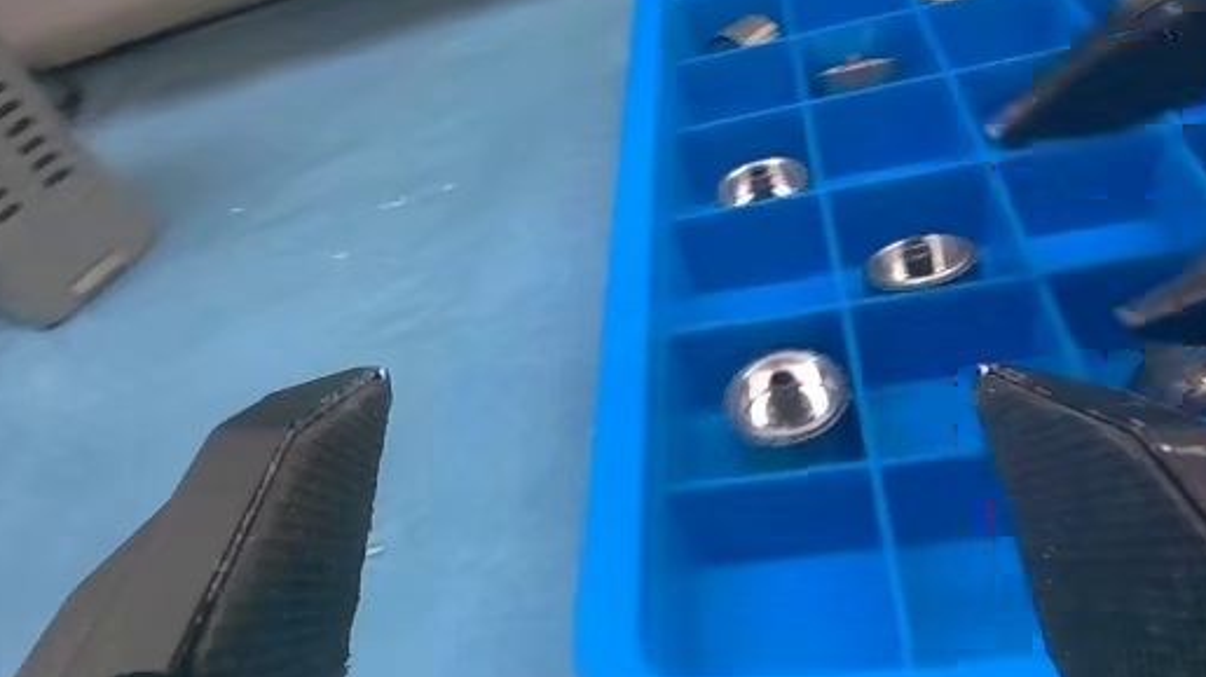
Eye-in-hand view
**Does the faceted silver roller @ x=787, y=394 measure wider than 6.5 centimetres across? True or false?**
False.

